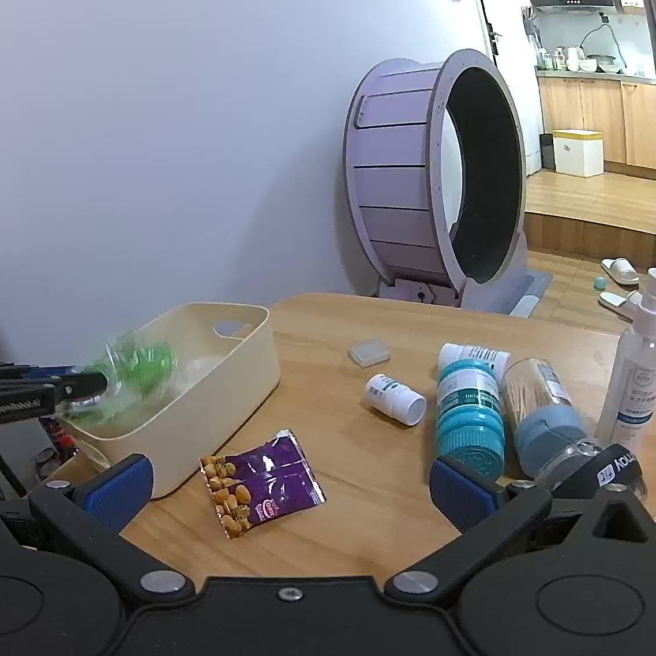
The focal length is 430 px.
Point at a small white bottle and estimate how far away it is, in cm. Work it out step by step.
Location: (393, 400)
Endpoints: (365, 385), (424, 415)
Span in the image = √((424 - 365)² + (415 - 385)²) = 66 px
True span ≈ 5.3 cm
Depth = focal length × true span / span in the image = 430 × 5.3 / 66 = 34.5 cm
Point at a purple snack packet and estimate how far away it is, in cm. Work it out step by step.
Location: (261, 485)
Endpoints: (212, 501), (308, 463)
Span in the image = √((308 - 212)² + (501 - 463)²) = 103 px
True span ≈ 7.1 cm
Depth = focal length × true span / span in the image = 430 × 7.1 / 103 = 29.6 cm
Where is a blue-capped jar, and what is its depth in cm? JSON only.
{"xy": [544, 411], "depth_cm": 23.4}
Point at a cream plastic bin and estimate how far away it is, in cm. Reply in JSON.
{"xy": [244, 354], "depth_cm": 35.1}
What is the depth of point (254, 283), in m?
1.16
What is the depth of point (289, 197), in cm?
115.9
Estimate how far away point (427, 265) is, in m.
1.15
